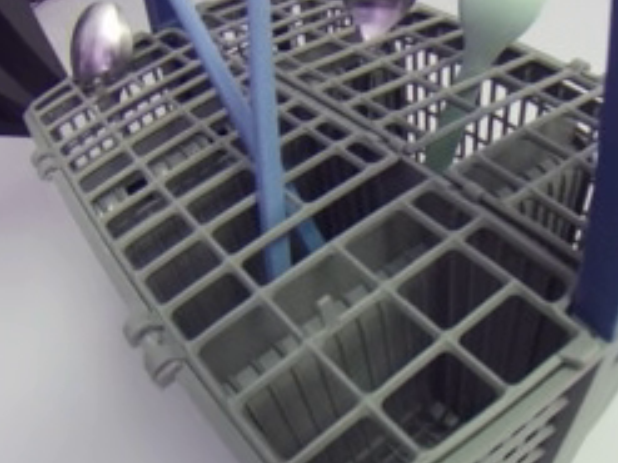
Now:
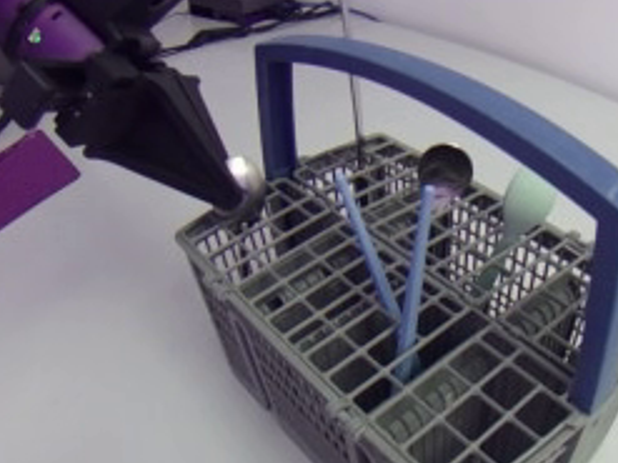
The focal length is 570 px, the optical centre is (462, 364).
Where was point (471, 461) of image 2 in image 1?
[365, 434]
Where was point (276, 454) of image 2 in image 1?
[166, 407]
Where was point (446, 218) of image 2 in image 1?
[383, 49]
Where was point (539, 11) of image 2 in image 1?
out of view
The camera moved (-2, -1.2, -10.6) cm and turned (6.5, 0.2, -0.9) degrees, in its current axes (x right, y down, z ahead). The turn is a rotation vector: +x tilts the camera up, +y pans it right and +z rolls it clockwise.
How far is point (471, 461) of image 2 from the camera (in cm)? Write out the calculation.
In image 1: (365, 434)
Lens distortion: small
Without the rotation = (365, 434) rotated by (-6.5, -0.2, 0.9) degrees = (359, 499)
Parallax in x = 359 - 471 = -112 px
Pixels from centre = 359 - 462 = -103 px
Depth = (focal length × move right - pixels from centre × move ahead) / parallax = (570 × (-2) - (-103) × (-10.6)) / (-112) = (-1140 - 1091.8) / (-112) = -2231.8 / (-112) = 19.9 cm
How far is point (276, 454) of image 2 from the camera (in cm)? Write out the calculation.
In image 1: (166, 407)
Lens distortion: too large to triangulate
Estimated depth ≈ 33.1 cm
